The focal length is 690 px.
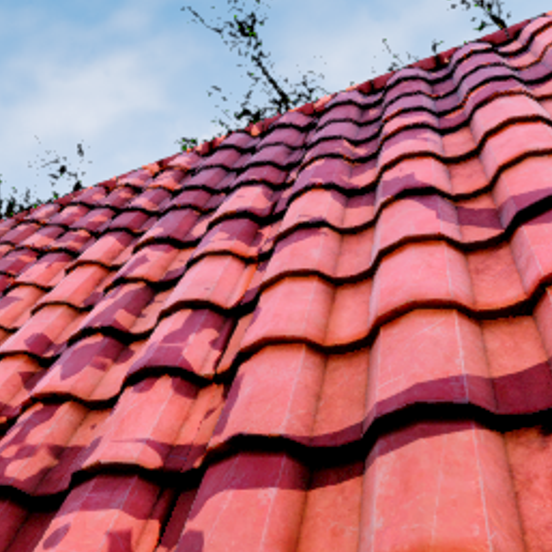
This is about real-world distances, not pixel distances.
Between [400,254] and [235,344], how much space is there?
72 centimetres

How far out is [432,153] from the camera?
11.6 feet

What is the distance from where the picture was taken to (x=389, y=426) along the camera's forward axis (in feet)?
6.13

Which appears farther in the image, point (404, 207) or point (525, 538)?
point (404, 207)

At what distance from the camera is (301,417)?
2062mm

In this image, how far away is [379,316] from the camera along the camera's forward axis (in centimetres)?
232

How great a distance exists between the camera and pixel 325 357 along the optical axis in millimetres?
2400

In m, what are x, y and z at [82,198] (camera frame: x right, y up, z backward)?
(-1.78, 0.70, -6.08)

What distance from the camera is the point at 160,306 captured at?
3.34 m

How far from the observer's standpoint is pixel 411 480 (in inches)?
64.2

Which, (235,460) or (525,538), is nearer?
(525,538)

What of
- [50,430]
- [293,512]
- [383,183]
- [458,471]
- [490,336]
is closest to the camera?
[458,471]

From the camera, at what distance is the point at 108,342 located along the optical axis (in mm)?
3039

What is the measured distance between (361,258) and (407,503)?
4.83ft

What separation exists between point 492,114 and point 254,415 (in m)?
2.28

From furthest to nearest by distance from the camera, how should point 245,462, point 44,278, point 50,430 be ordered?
point 44,278 → point 50,430 → point 245,462

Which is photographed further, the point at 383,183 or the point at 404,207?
the point at 383,183

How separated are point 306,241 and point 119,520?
61.4 inches

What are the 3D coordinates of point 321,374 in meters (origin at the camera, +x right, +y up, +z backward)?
(0.14, -0.33, -2.30)

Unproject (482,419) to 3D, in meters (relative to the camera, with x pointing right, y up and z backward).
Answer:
(0.51, -0.36, -1.82)

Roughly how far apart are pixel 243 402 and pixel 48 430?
0.86 m

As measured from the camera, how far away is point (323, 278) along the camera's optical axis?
2.84m

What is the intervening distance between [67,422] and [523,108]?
2599 mm
